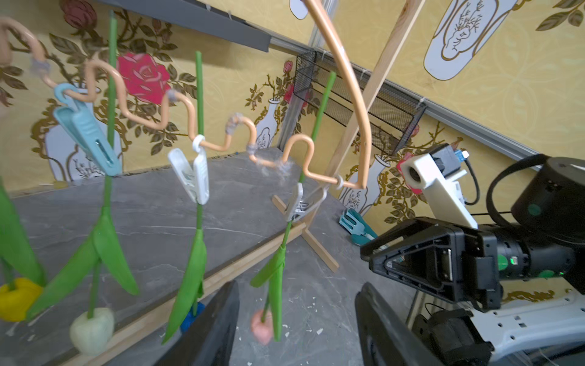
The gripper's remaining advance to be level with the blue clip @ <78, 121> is 0.10 metres.
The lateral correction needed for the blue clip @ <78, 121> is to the left.
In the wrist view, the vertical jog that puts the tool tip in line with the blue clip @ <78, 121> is 0.05 metres up.
